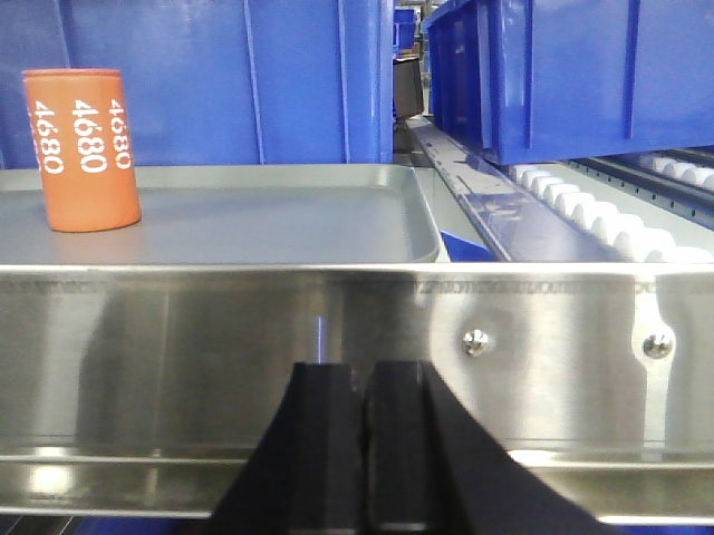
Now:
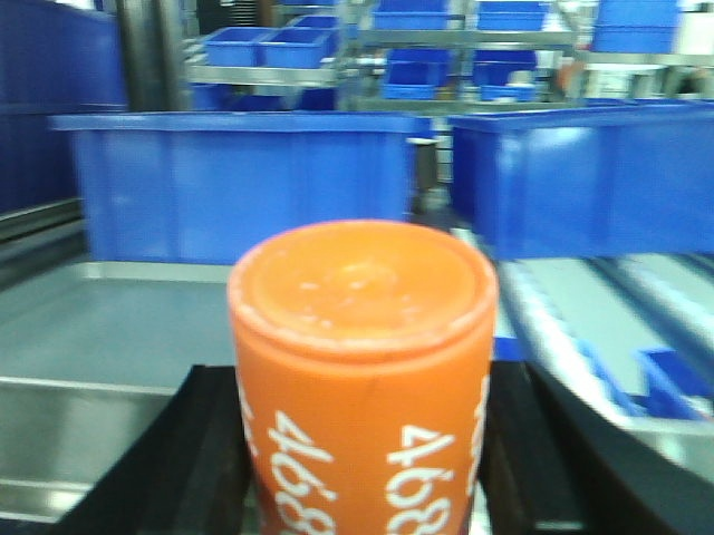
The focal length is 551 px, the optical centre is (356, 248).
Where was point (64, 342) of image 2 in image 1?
out of view
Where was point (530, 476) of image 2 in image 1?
on the gripper
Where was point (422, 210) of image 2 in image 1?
[405, 128]
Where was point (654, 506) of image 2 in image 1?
on the gripper
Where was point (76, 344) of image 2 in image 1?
out of view
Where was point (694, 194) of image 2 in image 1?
out of view
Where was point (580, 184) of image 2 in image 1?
[601, 54]
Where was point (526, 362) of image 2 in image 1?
on the gripper
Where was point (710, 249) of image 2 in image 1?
out of view
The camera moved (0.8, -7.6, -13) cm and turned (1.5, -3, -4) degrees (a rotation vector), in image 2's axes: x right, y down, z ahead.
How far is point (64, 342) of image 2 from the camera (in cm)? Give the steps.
Match in image 1: out of view, so can't triangulate
Depth ≈ 42.6 cm
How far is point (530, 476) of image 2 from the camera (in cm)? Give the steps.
Match in image 1: it moves with the camera, so can't triangulate
Depth ≈ 7.9 cm
